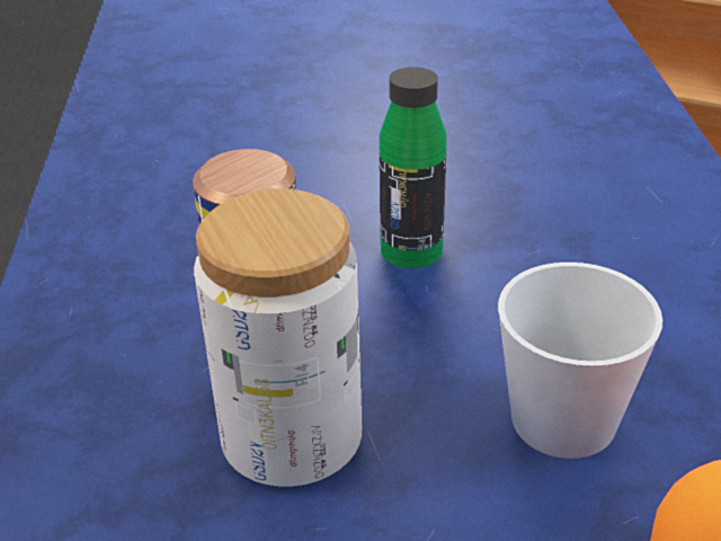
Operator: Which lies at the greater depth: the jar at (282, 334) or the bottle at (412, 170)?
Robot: The bottle.
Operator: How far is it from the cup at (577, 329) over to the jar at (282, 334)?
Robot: 18.8 cm.
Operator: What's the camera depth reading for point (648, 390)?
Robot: 56.1 cm.
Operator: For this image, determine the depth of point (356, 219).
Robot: 70.9 cm.
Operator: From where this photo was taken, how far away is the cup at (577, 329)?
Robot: 54.5 cm.
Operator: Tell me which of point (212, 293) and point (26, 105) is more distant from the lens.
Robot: Point (26, 105).
